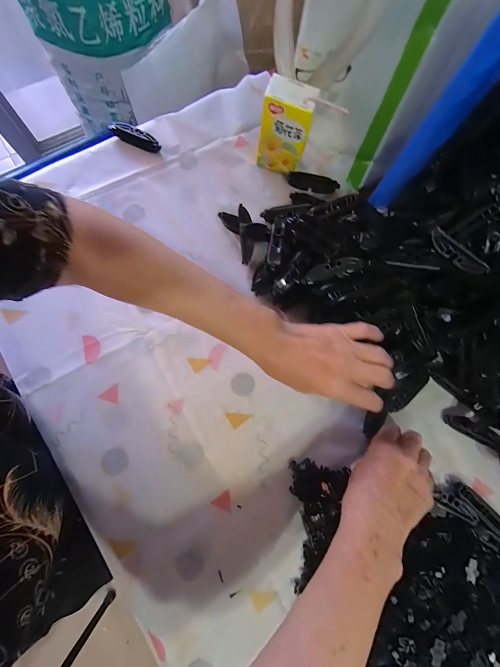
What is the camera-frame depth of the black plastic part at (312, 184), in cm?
43.8
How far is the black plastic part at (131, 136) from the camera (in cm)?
43.3
